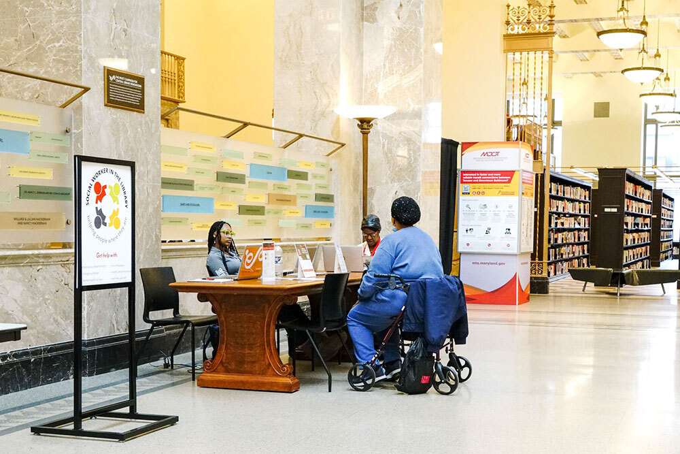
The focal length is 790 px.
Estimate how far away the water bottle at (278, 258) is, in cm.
586.3
